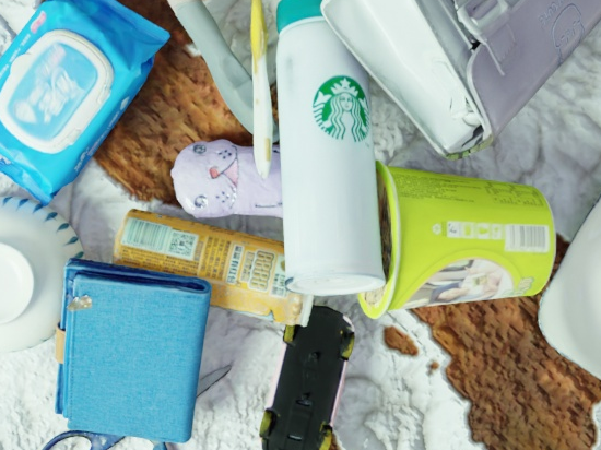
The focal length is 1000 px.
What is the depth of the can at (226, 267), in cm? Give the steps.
Edges: (113, 244), (313, 300)
True size ≈ 15.0 cm
Apparent size = √((313 − 113)² + (300 − 244)²) = 208 px
Depth = focal length × true size ÷ apparent size = 1000 × 15.0 ÷ 208 = 72.1 cm
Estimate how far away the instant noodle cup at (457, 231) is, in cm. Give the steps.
Edges: (382, 240), (556, 240)
True size ≈ 12.4 cm
Apparent size = 556 − 382 = 174 px
Depth = focal length × true size ÷ apparent size = 1000 × 12.4 ÷ 174 = 71.3 cm
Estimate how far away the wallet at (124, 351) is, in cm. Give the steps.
Edges: (137, 268), (114, 435)
True size ≈ 12.0 cm
Apparent size = √((137 − 114)² + (435 − 268)²) = 169 px
Depth = focal length × true size ÷ apparent size = 1000 × 12.0 ÷ 169 = 71.0 cm
